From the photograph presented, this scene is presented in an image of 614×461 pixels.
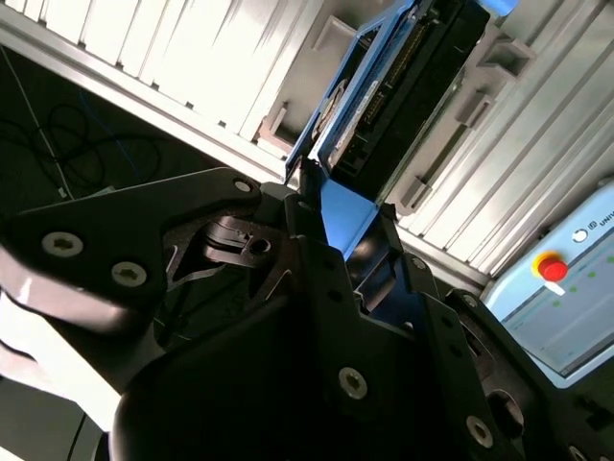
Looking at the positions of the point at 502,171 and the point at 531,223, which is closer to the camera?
the point at 502,171

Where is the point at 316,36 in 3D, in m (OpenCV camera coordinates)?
(0.011, -0.194, 0.380)

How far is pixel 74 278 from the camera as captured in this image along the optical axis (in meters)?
0.063

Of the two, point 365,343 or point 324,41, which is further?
point 324,41

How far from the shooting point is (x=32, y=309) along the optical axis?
0.064 m

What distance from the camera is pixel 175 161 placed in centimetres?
124.4

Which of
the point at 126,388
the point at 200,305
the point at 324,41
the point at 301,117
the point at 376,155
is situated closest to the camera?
the point at 126,388

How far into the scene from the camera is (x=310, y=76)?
1.289 ft

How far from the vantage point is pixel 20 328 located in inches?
2.67

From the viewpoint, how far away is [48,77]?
1.134m

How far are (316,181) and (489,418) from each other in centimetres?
8.8

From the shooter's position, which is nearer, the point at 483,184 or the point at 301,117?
the point at 301,117

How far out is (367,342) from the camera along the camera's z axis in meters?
0.076

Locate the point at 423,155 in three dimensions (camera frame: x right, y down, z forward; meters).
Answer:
(0.134, -0.083, 0.428)

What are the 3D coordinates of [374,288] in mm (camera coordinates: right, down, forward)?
(23, 20, 125)

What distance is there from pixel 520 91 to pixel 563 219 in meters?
0.175

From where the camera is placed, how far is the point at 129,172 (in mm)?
1254

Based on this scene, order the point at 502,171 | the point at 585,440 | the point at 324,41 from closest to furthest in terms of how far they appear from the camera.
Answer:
1. the point at 585,440
2. the point at 324,41
3. the point at 502,171

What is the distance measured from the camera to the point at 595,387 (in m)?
1.765

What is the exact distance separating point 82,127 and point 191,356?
1363mm

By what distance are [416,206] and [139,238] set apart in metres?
0.393

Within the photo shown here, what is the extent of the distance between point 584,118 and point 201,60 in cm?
42.8

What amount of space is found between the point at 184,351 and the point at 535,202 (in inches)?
19.97
